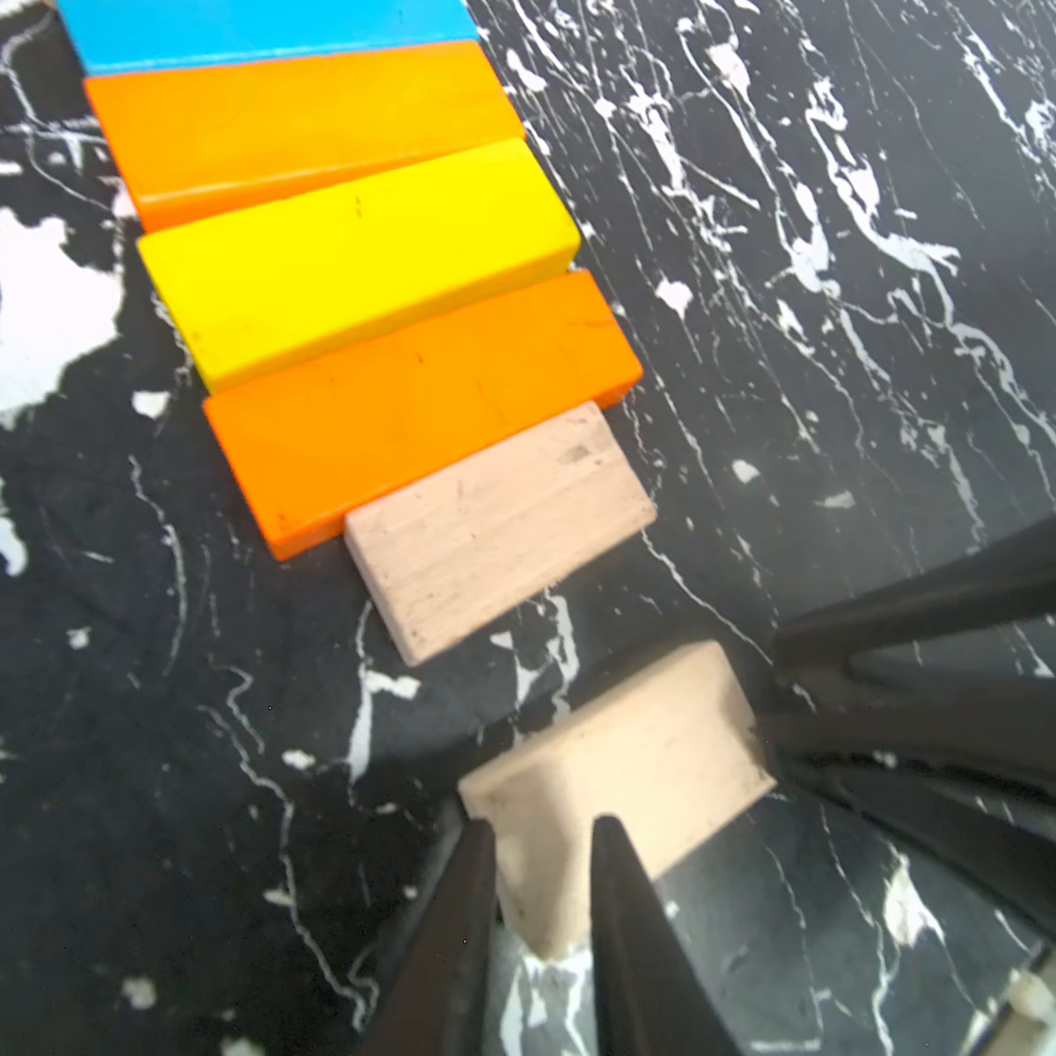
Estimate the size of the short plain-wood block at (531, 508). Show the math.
Actual size ~ 6.0 cm
Edge pixels: (372, 594), (625, 458)
Size in the image = sqrt((625 - 372)**2 + (594 - 458)**2) = 287 px
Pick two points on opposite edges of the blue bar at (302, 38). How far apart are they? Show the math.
Actual size ~ 8.7 cm
Edge pixels: (72, 38), (476, 38)
Size in the image = 476 - 72 = 404 px
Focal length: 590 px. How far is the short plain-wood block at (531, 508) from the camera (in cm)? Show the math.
Depth = focal length * actual size / size in the image = 590 * 6.0 / 287 = 12.3 cm
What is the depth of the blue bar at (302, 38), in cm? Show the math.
Depth = focal length * actual size / size in the image = 590 * 8.7 / 404 = 12.7 cm
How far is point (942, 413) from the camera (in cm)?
19.2
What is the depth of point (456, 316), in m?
0.128
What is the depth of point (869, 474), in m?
0.174
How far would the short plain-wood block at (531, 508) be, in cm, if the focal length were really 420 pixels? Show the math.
Depth = focal length * actual size / size in the image = 420 * 6.0 / 287 = 8.8 cm
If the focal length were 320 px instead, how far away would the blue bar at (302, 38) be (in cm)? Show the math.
Depth = focal length * actual size / size in the image = 320 * 8.7 / 404 = 6.9 cm
